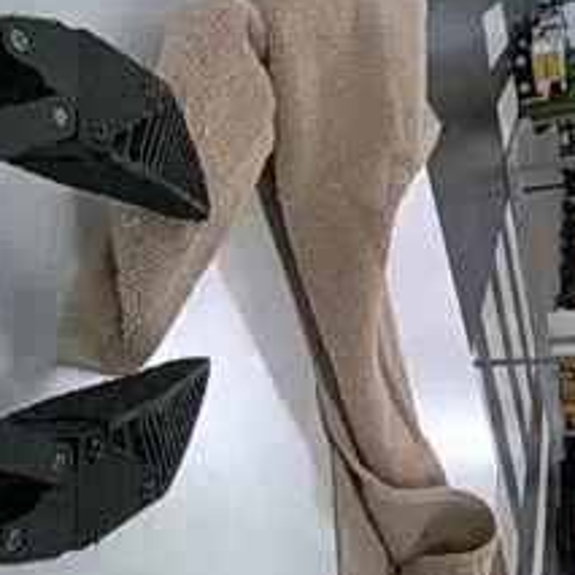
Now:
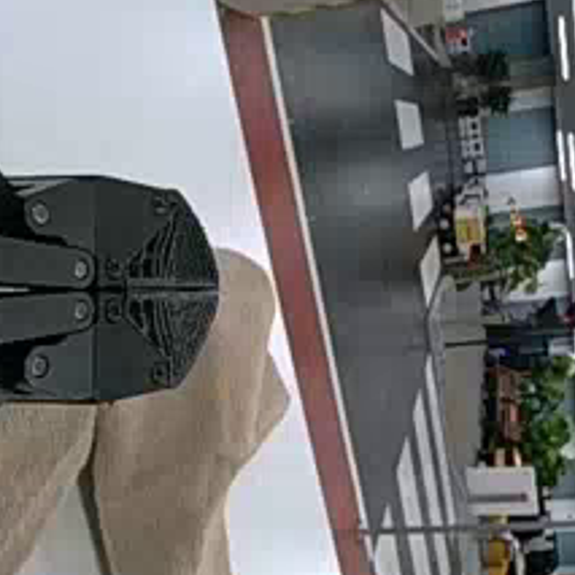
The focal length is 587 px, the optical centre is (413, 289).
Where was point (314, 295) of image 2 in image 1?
hidden
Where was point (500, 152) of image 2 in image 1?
out of view
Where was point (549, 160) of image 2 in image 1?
out of view
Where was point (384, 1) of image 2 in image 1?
out of view
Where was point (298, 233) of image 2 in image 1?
hidden
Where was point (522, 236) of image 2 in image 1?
out of view
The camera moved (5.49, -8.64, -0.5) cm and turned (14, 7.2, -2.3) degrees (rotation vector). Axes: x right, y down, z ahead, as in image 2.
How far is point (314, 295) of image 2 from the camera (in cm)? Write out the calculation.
In image 1: hidden, so can't triangulate
Depth ≈ 320.4 cm
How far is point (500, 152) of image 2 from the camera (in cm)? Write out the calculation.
In image 1: out of view, so can't triangulate
Depth ≈ 1458.0 cm
